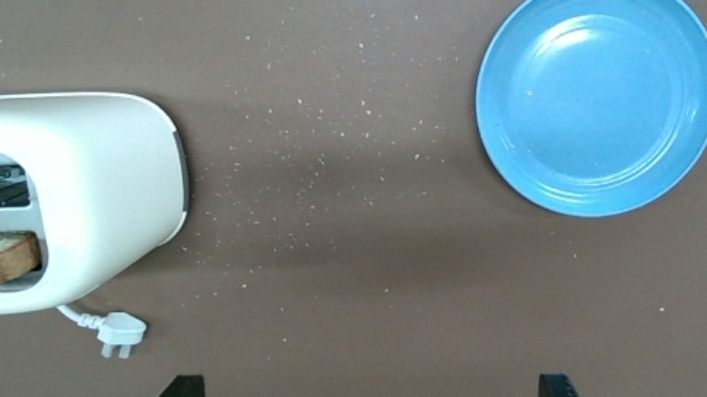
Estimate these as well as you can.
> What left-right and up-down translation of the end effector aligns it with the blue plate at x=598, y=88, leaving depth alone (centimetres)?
16.8 right / 10.7 up
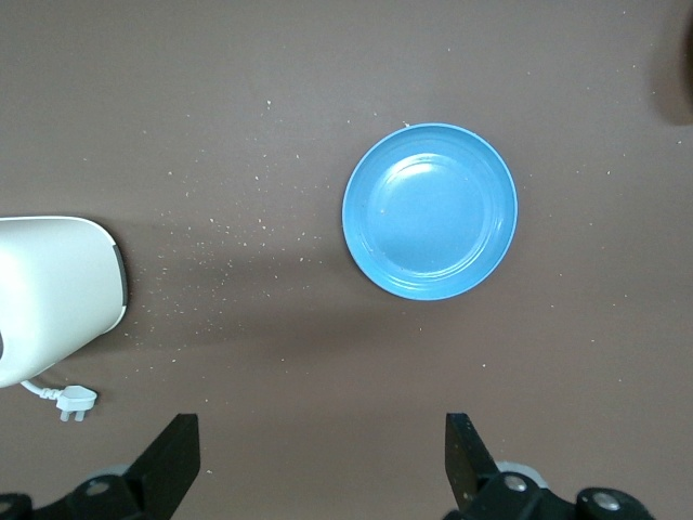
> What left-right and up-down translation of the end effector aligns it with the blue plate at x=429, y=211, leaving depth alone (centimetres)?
10.1 right / 9.5 up
